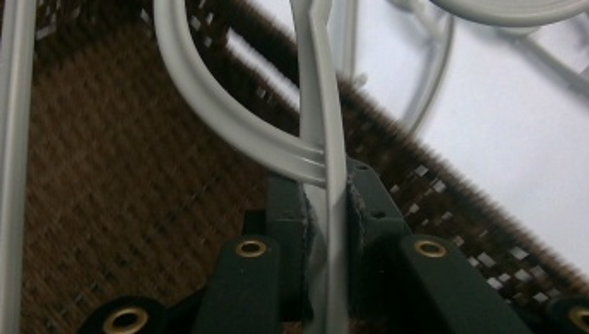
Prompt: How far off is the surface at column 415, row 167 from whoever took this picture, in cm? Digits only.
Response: 18

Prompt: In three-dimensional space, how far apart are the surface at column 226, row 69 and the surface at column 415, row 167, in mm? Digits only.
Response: 150

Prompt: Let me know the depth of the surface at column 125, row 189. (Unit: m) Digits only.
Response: 0.26

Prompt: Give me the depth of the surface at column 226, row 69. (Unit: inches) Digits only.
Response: 10

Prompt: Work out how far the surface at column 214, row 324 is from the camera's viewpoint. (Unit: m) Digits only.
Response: 0.05

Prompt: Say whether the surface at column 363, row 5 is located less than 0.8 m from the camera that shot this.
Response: yes

